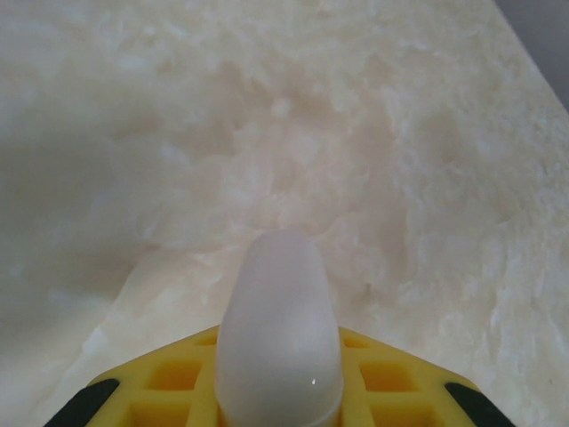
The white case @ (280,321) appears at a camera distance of 0.063 m.
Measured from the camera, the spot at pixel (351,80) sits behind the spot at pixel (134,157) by 0.085 m.
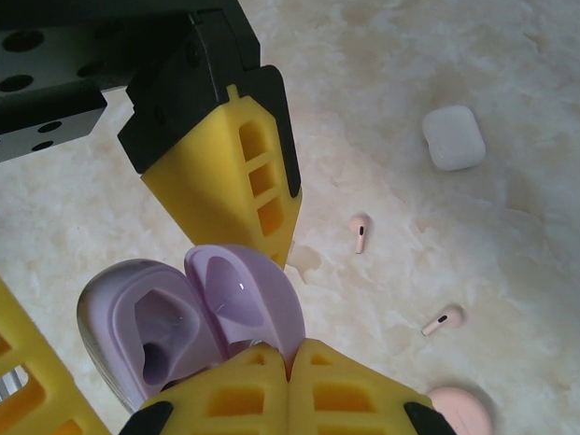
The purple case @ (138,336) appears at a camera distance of 0.075 m.
